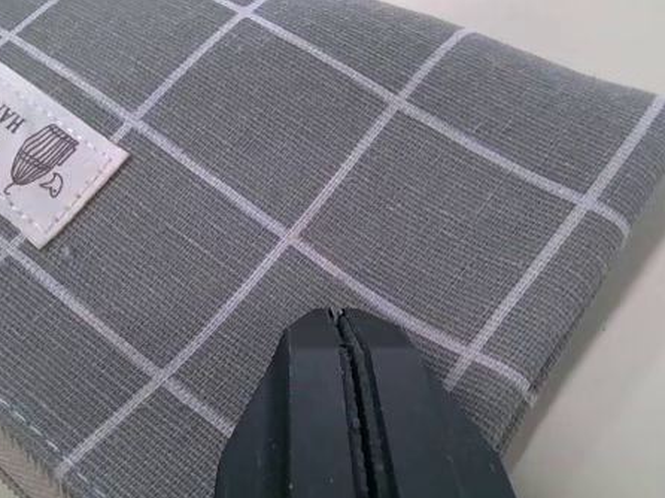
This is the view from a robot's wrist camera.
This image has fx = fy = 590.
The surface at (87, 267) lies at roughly 10.4 cm from the camera.
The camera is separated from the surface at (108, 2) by 13.4 cm.
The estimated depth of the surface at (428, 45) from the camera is 12.3 cm.
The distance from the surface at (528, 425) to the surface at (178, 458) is 6.1 cm.
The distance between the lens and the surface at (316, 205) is 11.0 cm.
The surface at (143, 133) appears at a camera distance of 11.7 cm.
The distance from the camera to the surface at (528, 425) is 10.6 cm.
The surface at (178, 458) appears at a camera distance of 8.7 cm.
